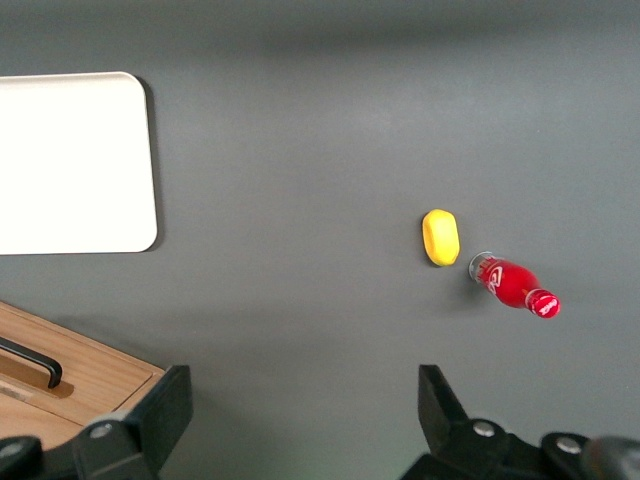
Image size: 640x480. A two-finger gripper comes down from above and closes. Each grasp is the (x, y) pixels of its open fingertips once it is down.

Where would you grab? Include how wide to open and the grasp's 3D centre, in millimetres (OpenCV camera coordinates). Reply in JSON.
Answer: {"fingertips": [[416, 239], [461, 236]], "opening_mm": 66, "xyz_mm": [168, -4, 567]}

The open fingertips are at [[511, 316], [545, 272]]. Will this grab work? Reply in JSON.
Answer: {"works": true}

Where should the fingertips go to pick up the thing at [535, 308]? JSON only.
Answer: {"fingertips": [[503, 306], [557, 279]]}

